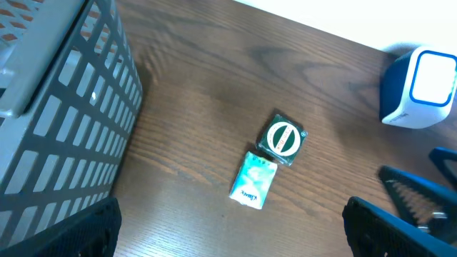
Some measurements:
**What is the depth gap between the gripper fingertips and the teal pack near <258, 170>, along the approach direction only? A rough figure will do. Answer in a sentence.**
The axial distance from the jaws to the teal pack near <258, 170> is 22 centimeters.

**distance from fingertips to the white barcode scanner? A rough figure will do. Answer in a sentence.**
Measured from the fingertips, the white barcode scanner is 42 centimeters away.

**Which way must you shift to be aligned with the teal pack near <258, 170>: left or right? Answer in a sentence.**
Horizontally, the teal pack near <258, 170> is offset from the gripper to the right.

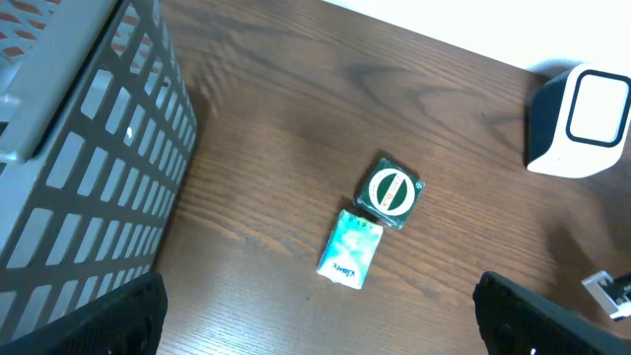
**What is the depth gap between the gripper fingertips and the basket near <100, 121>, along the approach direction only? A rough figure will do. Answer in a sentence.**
The axial distance from the jaws to the basket is 9 centimeters.

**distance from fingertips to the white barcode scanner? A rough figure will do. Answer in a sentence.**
Measured from the fingertips, the white barcode scanner is 43 centimeters away.

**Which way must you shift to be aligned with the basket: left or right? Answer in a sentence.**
Horizontally, the basket is offset from the gripper to the left.

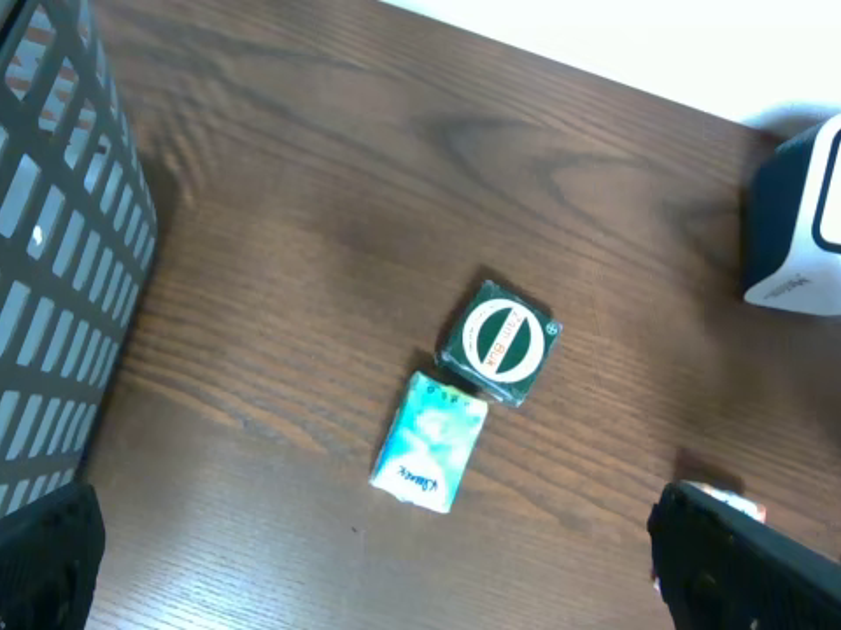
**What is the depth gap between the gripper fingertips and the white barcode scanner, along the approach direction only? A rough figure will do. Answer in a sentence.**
The axial distance from the jaws to the white barcode scanner is 29 centimeters.

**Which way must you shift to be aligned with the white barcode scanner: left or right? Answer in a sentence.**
Horizontally, the white barcode scanner is offset from the gripper to the right.

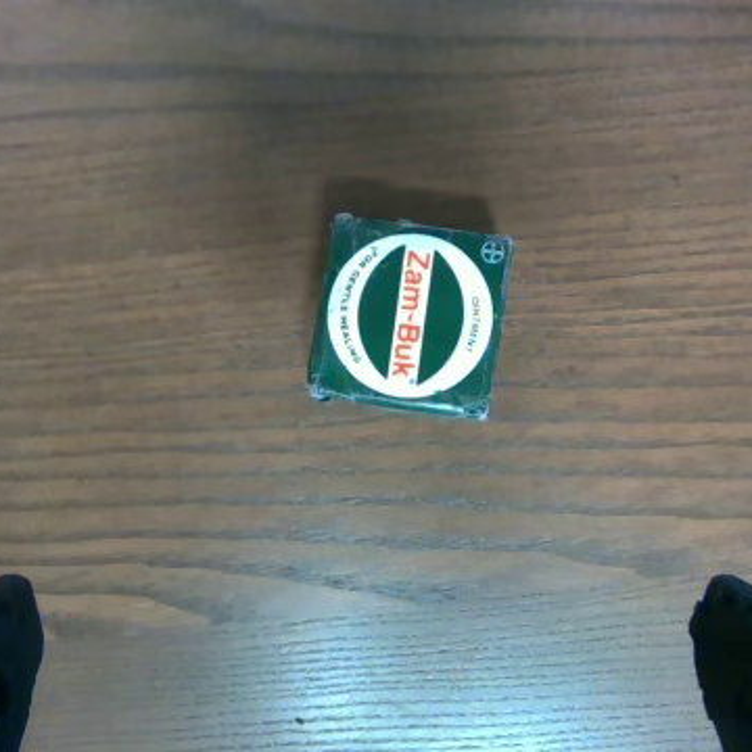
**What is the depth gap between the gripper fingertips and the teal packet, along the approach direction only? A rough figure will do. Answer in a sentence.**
The axial distance from the jaws to the teal packet is 14 centimeters.

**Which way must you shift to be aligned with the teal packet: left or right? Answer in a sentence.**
Horizontally, the teal packet is offset from the gripper to the right.

